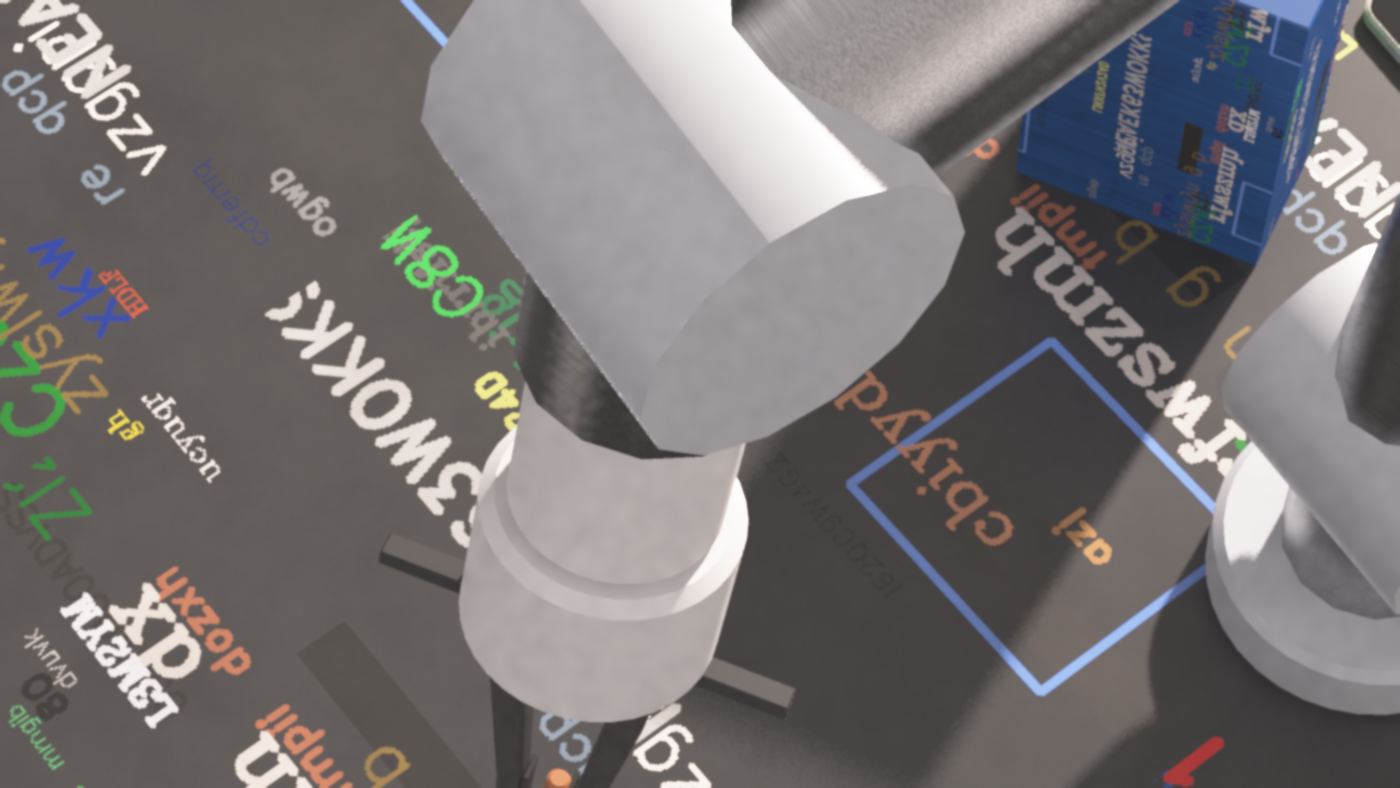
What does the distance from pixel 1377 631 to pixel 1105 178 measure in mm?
235

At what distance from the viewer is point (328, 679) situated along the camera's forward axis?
144.1 centimetres

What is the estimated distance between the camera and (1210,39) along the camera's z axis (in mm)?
1411

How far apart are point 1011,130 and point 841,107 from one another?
0.690m

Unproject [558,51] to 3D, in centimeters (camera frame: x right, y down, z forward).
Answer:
(-3.4, -8.3, 88.7)

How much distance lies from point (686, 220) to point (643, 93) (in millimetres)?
35

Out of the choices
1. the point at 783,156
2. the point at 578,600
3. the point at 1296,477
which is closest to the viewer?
the point at 783,156

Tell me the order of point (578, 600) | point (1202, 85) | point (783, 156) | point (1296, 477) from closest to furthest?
point (783, 156) < point (578, 600) < point (1296, 477) < point (1202, 85)

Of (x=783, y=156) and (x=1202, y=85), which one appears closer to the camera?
(x=783, y=156)

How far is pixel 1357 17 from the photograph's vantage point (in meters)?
1.588

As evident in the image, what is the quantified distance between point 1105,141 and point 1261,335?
190mm

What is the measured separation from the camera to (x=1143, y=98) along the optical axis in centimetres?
146.4

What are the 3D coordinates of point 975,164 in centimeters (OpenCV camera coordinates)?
(11.7, -9.7, 155.4)

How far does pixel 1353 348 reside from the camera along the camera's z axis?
1.296m

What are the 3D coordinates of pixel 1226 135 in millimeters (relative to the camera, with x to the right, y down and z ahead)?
(210, -103, 1459)

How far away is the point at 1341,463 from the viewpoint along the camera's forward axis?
131.6 cm

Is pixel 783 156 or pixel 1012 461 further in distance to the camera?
pixel 1012 461

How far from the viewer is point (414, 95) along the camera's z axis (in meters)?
1.576

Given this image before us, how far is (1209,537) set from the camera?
144.4 centimetres

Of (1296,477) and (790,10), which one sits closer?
(790,10)

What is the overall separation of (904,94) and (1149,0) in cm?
6.7

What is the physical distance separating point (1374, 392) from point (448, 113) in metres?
0.489

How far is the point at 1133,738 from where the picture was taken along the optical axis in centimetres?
142.3
